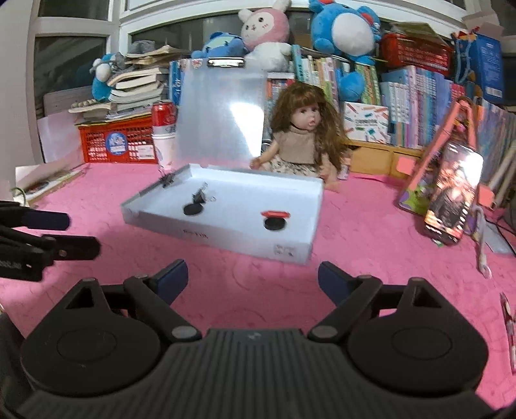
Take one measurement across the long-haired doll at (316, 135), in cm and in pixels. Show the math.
Physical size ≈ 17.2 cm
Endpoints: (270, 123), (343, 142)
Size in pixels = √((343 − 270)² + (142 − 123)²) = 75 px
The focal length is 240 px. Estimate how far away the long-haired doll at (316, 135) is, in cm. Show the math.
Distance from the camera = focal length × physical size ÷ size in pixels = 240 × 17.2 ÷ 75 = 55.0 cm
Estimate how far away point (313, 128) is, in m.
0.495
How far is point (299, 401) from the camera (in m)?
0.034
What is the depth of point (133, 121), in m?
0.615
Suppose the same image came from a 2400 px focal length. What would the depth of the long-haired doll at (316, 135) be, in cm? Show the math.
Distance from the camera = focal length × physical size ÷ size in pixels = 2400 × 17.2 ÷ 75 = 550.4 cm
